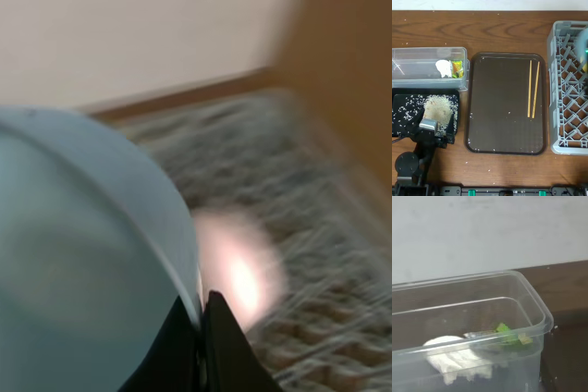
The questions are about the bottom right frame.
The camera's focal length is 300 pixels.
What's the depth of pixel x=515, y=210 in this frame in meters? 0.576 m.
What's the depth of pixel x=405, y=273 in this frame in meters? 0.596 m.
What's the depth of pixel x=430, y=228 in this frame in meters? 0.568 m.
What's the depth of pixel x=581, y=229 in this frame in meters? 0.611 m.
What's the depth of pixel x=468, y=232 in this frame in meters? 0.581 m.
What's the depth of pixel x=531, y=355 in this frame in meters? 0.271 m.
